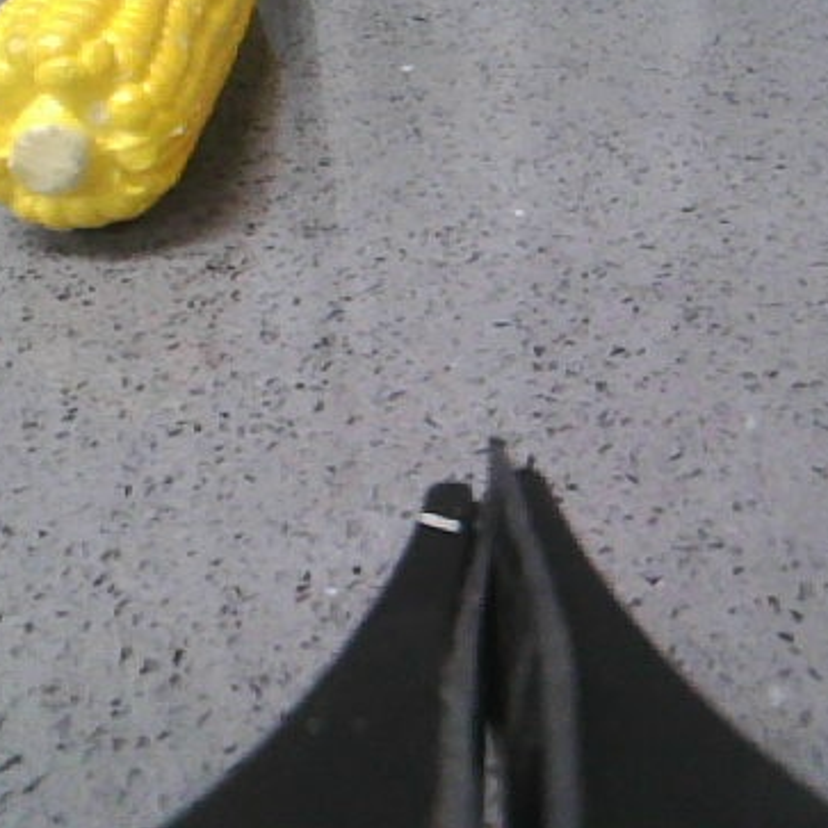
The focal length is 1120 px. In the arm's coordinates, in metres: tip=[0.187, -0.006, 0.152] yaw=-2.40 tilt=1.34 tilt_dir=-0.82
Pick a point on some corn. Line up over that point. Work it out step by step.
Corn: at (92, 78)
Where the gripper would land: (518, 806)
Gap right in the picture: about -0.078 m
Gap up in the picture: about 0.121 m
Picture right, in the arm's axes = (cos(yaw), sin(yaw)) = (cos(-2.40), sin(-2.40)) = (-0.737, -0.675)
Picture up, in the arm's axes = (-sin(yaw), cos(yaw)) = (0.675, -0.737)
Move = gap right * picture right + gap up * picture up = -0.078 * (-0.737, -0.675) + 0.121 * (0.675, -0.737) = (0.139, -0.037) m
Target = tip + move = (0.187, -0.006) + (0.139, -0.037) = (0.326, -0.043) m
Distance to move = sqrt(0.139^2 + (-0.037)^2) = 0.144 m
Lined up before moving (within 0.02 m)? 0.144 >= 0.02, so no
